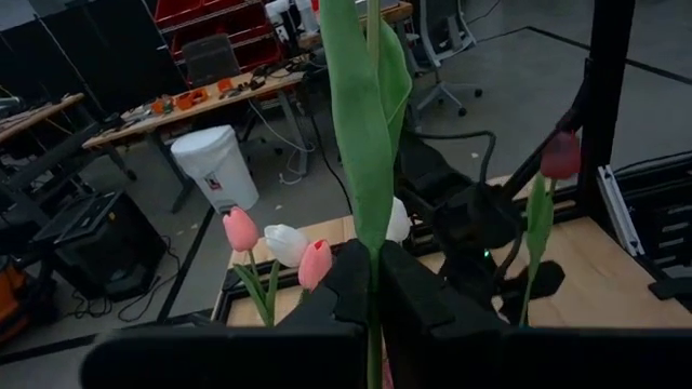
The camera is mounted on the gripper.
Query: Who is nearer to the camera, the surface at [262, 145] or the thin green stem at [372, 247]?
Result: the thin green stem at [372, 247]
Query: Tell me the distance from the viewpoint to the broad leaf at [362, 129].
Result: 0.10 m
Query: Camera distance of the surface at [62, 120]?
Result: 3.30 m
Query: camera to the surface at [489, 115] distance pls
Result: 2.84 m
Query: Tell me: the surface at [135, 178] or the surface at [87, 316], which is nearer the camera?
Result: the surface at [87, 316]
Query: Which is the more distant of the surface at [114, 314] and the surface at [413, 371]?
Result: the surface at [114, 314]
Query: Say how far the surface at [135, 178] is from the thin green stem at [372, 247].
Result: 4.44 m
